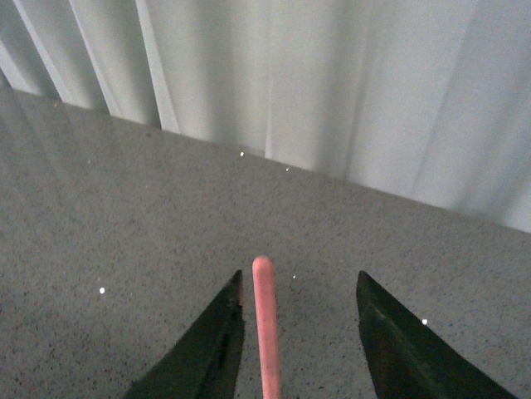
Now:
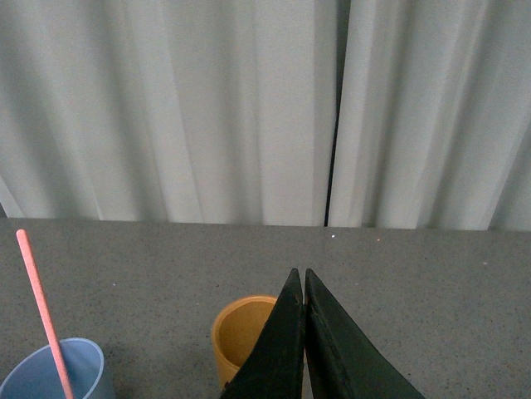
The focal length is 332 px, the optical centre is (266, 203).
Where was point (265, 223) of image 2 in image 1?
[508, 221]
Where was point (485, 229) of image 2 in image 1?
out of view
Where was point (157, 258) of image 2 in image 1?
[351, 241]
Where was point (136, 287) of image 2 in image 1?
[327, 284]
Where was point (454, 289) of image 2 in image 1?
out of view
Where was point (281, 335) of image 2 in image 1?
on the gripper
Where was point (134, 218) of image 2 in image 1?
[311, 166]
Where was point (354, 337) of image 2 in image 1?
on the gripper
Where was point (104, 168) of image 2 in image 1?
[295, 92]
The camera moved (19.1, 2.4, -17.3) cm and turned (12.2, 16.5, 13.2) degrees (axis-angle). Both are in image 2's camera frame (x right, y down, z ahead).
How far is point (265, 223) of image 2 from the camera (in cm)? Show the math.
Same point in image 1: (508, 221)
Lens distortion: small
Corrected for the turn = (508, 221) rotated by (-12.2, -16.5, -13.2) degrees = (393, 246)
Disparity in x = 393 - 265 = 128 px
Pixels from centre = 393 - 266 = 127 px
Depth = (focal length * move right - pixels from centre * move ahead) / disparity = (332 * 19.1 - 127 * (-17.3)) / 128 = (6341.2 - (-2197.1)) / 128 = 8538.3 / 128 = 66.7 cm
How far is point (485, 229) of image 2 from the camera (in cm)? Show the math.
Same point in image 1: out of view, so can't triangulate
Depth by eye: about 63.3 cm
